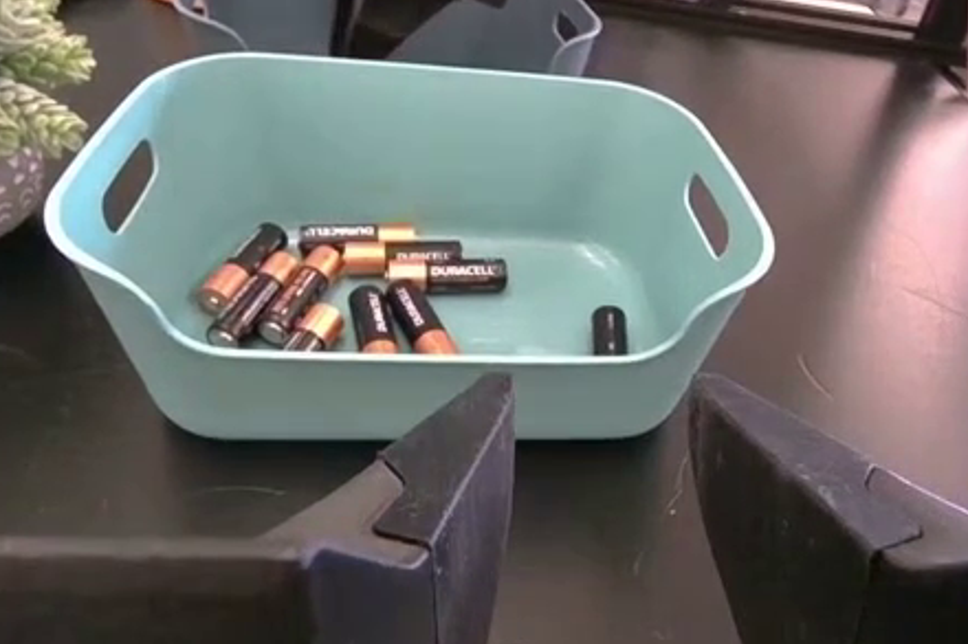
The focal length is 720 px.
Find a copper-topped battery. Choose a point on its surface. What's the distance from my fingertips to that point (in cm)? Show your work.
Where the fingertips would meet: at (607, 413), depth ~ 11.0 cm
Copper-topped battery: at (262, 245), depth ~ 31.8 cm
Ahead = object depth - fingertip depth = 31.8 - 11.0 = 20.8 cm
Right of the fingertips ~ -13.4 cm
Down from the fingertips ~ -3.9 cm
Distance = sqrt(ahead**2 + right**2 + down**2) = sqrt(20.8**2 + (-13.4)**2 + (-3.9)**2) = 25.0 cm
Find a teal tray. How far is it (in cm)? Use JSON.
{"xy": [542, 168], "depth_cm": 33.4}
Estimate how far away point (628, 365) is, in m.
0.231
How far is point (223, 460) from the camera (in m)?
0.256
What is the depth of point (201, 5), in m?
0.430
